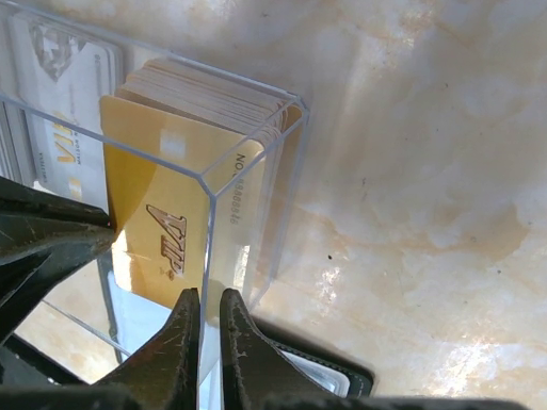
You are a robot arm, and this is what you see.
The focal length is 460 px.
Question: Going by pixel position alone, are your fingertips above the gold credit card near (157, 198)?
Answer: No.

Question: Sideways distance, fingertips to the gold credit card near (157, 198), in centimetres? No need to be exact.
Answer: Best guess: 2 cm to the left.

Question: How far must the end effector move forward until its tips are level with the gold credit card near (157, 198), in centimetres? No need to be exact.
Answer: Looks like 3 cm.

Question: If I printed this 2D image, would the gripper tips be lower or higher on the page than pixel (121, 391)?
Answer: The gripper tips are higher in the 2D image.

